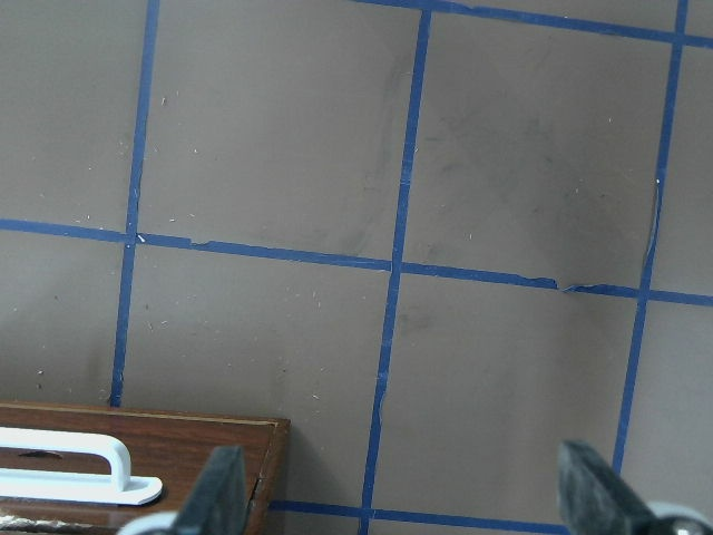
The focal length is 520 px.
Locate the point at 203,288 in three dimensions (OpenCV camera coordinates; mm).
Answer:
(-142, 17, 477)

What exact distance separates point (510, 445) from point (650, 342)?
16.5 centimetres

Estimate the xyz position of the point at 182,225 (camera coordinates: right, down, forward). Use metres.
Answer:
(-0.160, -0.040, 0.472)

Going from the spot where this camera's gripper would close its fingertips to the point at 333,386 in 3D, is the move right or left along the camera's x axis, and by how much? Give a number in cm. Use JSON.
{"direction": "left", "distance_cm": 3.5}

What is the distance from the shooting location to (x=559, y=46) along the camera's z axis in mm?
472

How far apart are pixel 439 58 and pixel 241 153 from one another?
0.654 ft

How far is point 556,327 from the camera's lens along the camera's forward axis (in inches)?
19.28

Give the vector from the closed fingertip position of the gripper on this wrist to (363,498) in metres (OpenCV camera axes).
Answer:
(-0.007, 0.162, 0.334)

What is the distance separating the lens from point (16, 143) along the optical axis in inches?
18.19

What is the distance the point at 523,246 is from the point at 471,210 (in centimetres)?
6.0

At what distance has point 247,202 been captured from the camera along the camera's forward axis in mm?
472

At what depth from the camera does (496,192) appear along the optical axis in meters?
0.479

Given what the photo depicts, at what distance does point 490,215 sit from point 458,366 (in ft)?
0.474

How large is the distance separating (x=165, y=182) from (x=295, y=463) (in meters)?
0.288

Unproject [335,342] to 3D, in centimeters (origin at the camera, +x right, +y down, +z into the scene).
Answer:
(-2.1, 6.9, 48.4)

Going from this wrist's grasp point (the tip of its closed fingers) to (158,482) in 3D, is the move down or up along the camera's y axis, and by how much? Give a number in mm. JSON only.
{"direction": "down", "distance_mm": 90}

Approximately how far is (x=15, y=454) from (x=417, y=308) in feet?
1.140

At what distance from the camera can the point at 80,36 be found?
0.458 metres

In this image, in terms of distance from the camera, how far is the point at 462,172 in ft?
1.565

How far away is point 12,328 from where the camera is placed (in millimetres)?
473

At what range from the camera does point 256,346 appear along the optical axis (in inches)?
18.96

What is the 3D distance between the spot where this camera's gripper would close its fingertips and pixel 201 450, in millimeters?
313
